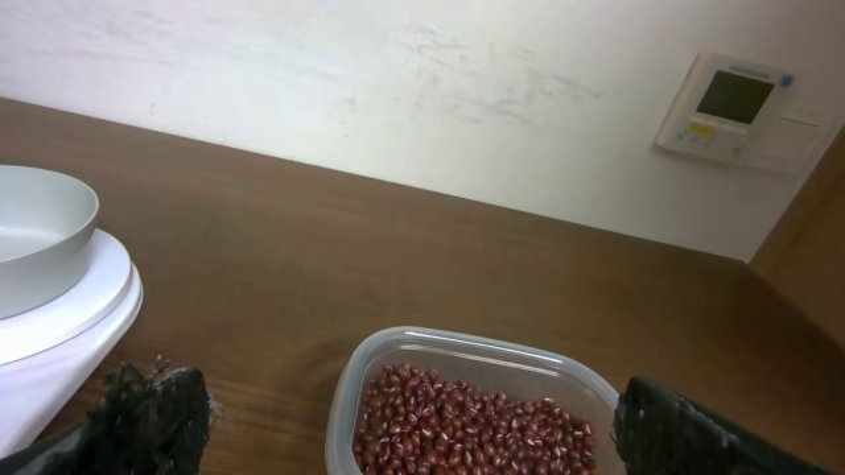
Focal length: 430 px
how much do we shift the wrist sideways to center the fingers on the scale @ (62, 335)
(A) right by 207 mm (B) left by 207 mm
(B)
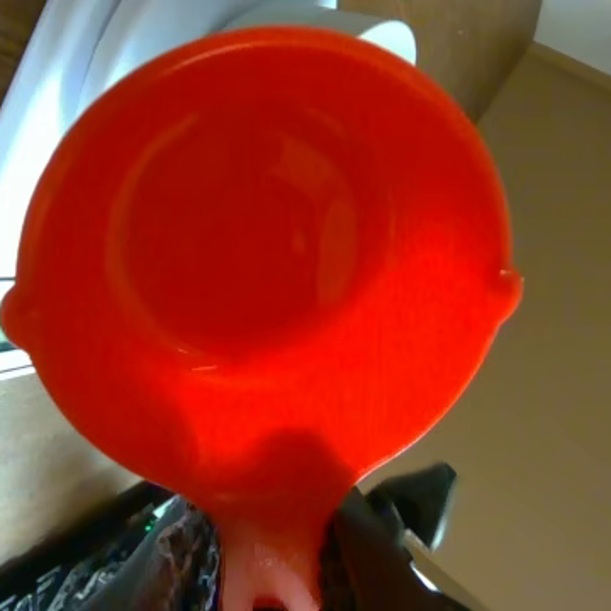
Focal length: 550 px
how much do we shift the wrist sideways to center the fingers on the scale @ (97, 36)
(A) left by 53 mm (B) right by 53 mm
(A)
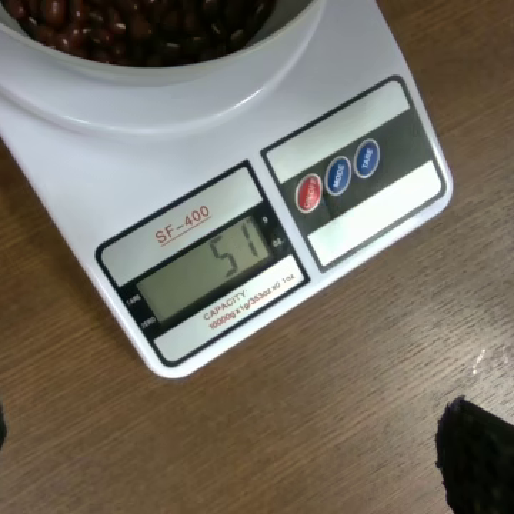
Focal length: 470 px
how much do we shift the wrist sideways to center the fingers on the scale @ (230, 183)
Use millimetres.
right by 1 mm
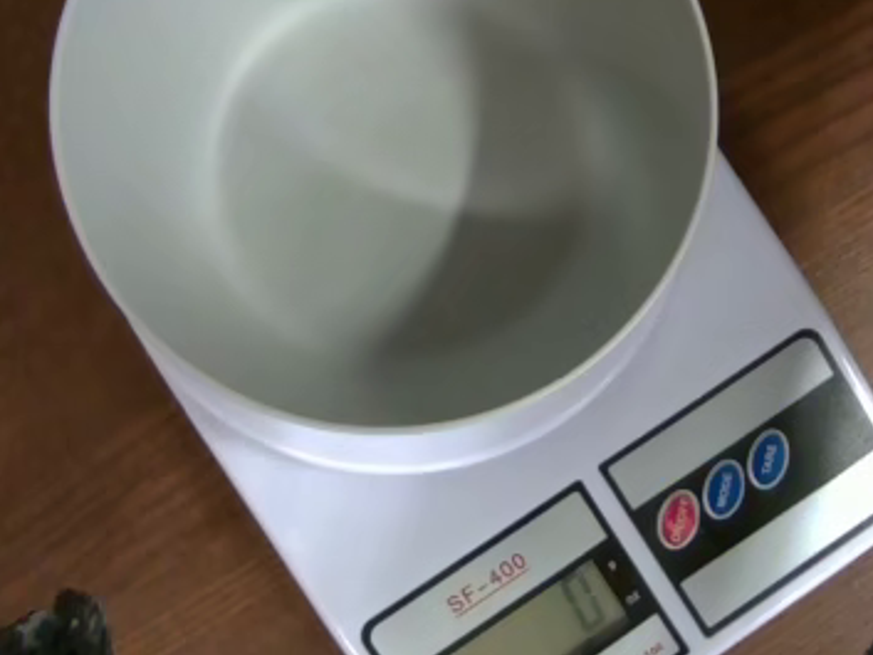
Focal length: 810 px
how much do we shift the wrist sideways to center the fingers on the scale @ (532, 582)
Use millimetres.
right by 8 mm
